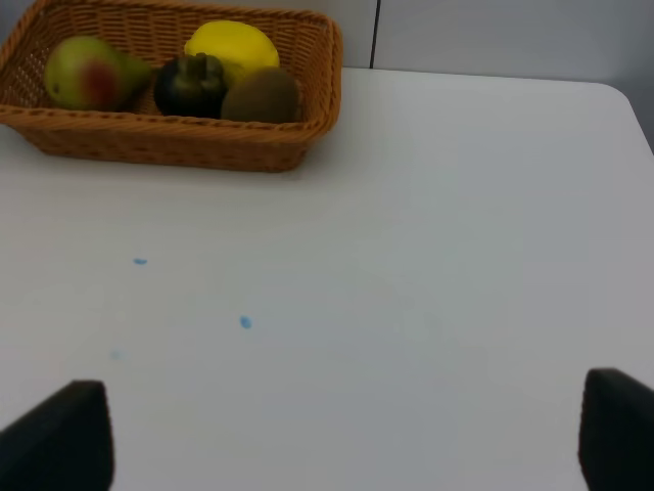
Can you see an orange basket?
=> Yes.
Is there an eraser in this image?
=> No.
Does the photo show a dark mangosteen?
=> Yes.
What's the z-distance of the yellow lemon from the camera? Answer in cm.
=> 59.5 cm.
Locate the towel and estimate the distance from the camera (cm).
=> No towel in view, so I can't say.
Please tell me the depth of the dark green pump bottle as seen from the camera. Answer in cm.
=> I'd need a view that shows the dark green pump bottle, and this one doesn't.
